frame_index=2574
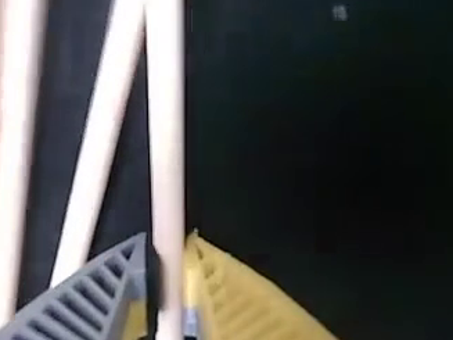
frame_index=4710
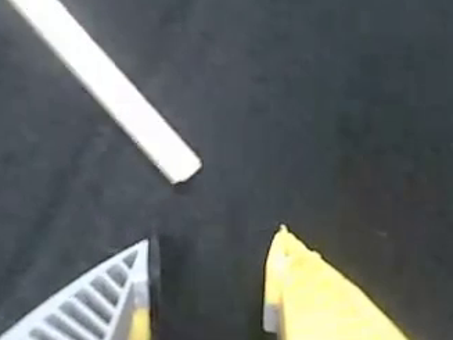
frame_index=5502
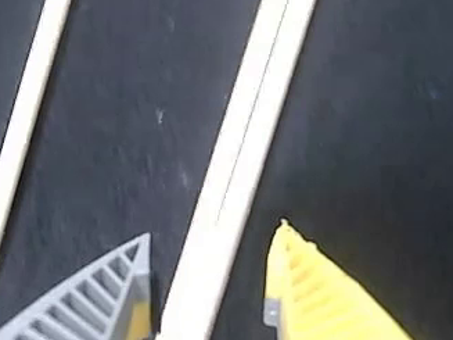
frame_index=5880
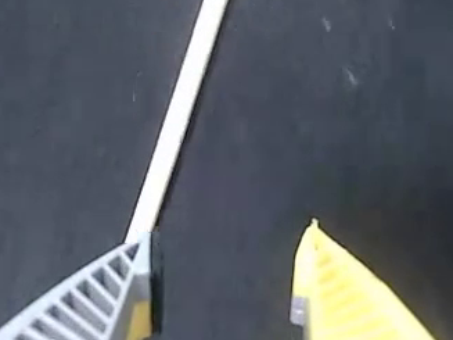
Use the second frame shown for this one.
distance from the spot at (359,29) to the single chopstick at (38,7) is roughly 3.1 inches
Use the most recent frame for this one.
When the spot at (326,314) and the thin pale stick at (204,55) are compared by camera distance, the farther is the thin pale stick at (204,55).
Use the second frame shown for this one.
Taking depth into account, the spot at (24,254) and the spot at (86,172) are 0.8 inches apart.
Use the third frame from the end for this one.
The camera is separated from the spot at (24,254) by 5.1 inches.
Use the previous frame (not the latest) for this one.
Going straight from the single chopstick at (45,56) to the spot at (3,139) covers 1.0 inches.
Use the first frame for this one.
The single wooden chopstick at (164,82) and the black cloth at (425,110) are 1.8 inches apart.
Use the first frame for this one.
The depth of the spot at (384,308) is 5.1 inches.
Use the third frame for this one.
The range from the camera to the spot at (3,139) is 6.5 inches.
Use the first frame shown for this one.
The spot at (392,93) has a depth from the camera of 4.4 inches.
